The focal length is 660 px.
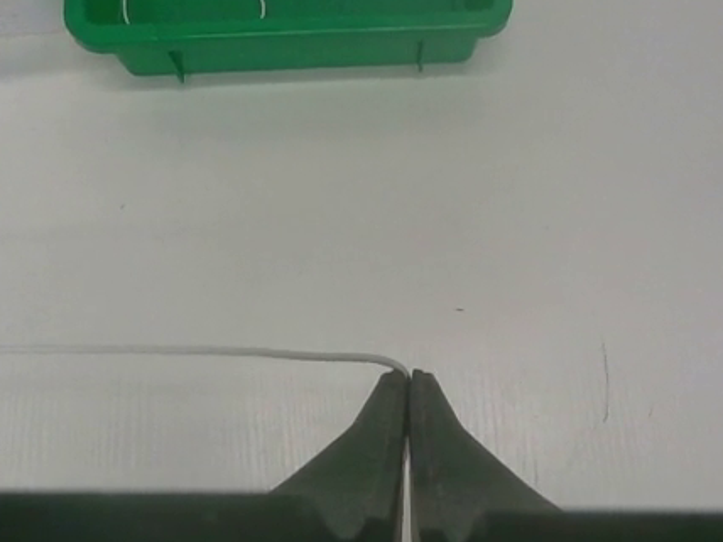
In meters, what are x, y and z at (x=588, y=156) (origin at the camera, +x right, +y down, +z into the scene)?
(0.148, -0.074, 0.423)

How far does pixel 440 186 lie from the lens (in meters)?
0.417

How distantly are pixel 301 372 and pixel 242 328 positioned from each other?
4.4 centimetres

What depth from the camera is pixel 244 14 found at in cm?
44.4

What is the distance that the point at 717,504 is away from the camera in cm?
36.6

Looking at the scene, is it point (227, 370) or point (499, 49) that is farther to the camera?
point (499, 49)

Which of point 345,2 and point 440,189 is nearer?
point 440,189

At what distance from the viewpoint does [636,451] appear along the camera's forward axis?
1.227 ft

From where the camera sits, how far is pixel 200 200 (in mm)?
414

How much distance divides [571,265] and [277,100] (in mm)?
213

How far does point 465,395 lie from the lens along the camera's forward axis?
15.07 inches

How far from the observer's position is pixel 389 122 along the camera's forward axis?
428 millimetres

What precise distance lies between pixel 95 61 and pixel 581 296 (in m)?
0.340

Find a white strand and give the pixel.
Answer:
(122,352)

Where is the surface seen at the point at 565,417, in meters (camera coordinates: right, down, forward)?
(0.121, 0.087, 0.379)

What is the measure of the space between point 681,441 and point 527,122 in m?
0.222

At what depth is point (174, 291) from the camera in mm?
399

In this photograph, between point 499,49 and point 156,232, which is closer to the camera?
point 156,232
